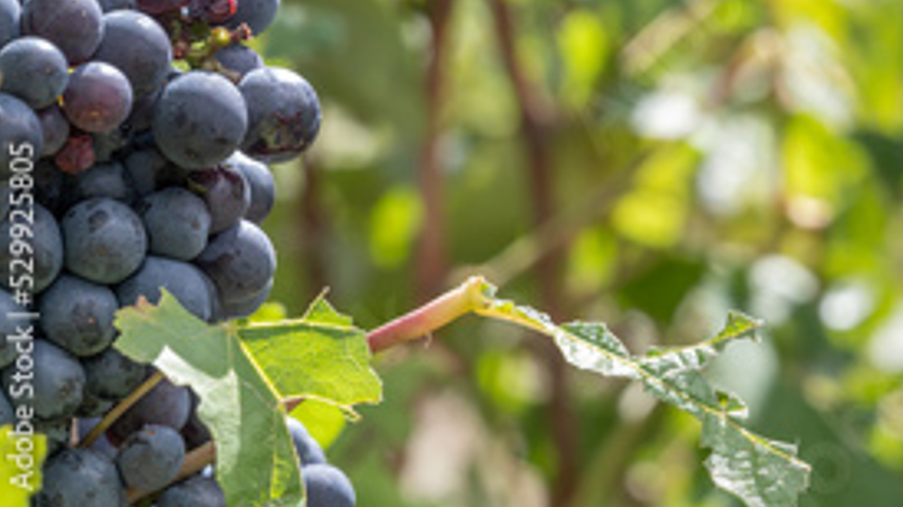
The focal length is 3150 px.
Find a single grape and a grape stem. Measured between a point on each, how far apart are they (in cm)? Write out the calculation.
Single grape: pixel (199, 120), depth ≈ 45.5 cm
Grape stem: pixel (430, 317), depth ≈ 48.5 cm
Difference in the image plane ≈ 4.4 cm
Depth difference = 48.5 − 45.5 = 3.0 cm
Total distance = √(difference in the image plane² + depth difference²) = √(4.4² + 3.0²) = 5.3 cm
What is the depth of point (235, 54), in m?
0.477
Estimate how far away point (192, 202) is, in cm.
46.1
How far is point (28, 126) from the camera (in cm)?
44.5
